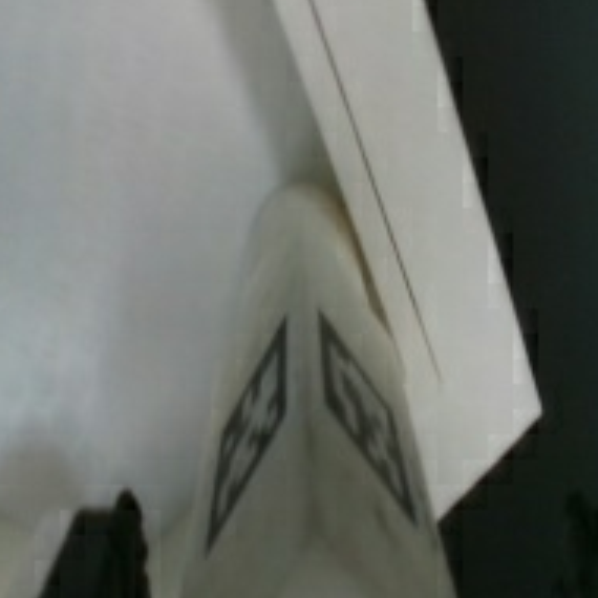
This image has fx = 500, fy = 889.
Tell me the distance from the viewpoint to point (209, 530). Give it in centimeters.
8.4 cm
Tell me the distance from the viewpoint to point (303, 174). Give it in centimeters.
13.9 cm
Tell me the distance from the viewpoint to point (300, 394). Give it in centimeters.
7.2 cm
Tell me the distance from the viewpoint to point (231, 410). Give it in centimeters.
9.9 cm
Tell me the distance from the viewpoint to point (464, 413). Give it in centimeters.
12.9 cm
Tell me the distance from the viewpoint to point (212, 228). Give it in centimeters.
14.2 cm
